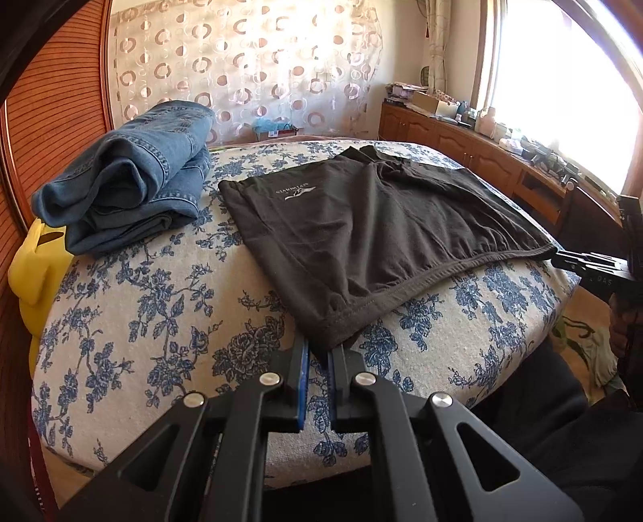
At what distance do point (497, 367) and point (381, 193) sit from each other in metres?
0.216

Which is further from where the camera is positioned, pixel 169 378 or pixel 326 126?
pixel 326 126

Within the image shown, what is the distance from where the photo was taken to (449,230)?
23.6 centimetres

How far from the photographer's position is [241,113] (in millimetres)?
1658

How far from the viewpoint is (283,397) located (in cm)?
7.2

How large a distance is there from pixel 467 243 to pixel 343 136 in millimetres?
2154

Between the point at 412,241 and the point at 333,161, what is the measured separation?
0.183 m

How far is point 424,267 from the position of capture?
194mm

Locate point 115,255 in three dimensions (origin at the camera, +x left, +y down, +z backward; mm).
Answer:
(209, -12, -188)

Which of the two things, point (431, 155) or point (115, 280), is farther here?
point (431, 155)

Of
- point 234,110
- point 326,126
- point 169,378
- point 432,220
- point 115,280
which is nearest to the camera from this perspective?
point 169,378

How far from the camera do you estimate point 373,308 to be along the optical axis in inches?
5.99

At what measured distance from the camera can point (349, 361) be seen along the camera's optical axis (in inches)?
3.61

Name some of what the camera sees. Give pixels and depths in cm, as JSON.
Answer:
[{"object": "patterned curtain", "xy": [249, 68], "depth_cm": 141.7}]

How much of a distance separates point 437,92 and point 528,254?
81.13 inches

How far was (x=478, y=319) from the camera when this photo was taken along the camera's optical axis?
16.3 centimetres

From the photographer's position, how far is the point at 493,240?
0.749 feet

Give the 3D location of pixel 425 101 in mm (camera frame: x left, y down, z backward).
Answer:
(-822, -1286, -1479)
